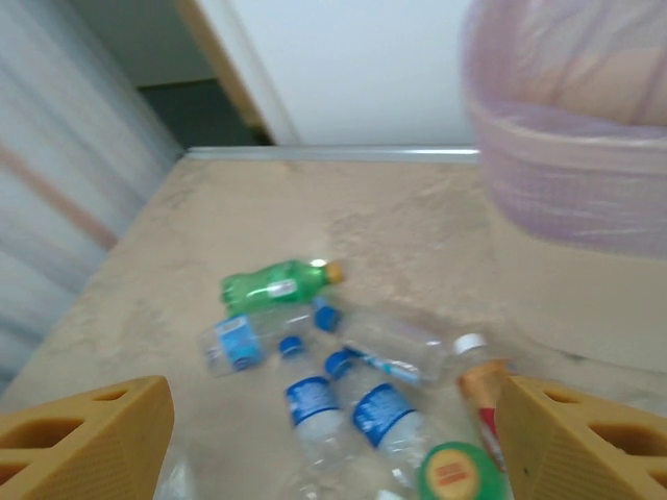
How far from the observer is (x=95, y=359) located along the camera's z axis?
0.642m

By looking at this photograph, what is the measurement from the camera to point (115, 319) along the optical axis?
0.682 metres

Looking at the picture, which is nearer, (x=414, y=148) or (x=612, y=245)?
(x=612, y=245)

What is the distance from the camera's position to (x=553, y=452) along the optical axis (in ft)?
0.234

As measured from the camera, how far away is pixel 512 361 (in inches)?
16.91

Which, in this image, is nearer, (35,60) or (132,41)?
(35,60)

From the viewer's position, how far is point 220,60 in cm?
77.2

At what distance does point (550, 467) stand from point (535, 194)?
0.656ft

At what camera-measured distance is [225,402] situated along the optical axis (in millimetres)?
518

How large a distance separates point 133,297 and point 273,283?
0.313 meters

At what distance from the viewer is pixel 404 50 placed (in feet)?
2.035

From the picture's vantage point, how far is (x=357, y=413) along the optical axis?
39.9cm

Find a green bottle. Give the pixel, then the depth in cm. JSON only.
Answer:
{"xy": [276, 283], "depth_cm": 53.1}

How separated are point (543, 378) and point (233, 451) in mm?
350

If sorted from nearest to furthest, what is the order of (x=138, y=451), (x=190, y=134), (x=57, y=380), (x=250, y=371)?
(x=138, y=451) < (x=250, y=371) < (x=57, y=380) < (x=190, y=134)

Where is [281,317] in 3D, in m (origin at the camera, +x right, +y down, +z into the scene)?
(-0.063, 0.090, 0.529)

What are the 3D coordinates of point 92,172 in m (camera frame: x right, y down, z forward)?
(-0.478, -0.150, 0.816)

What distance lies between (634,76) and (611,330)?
234 mm
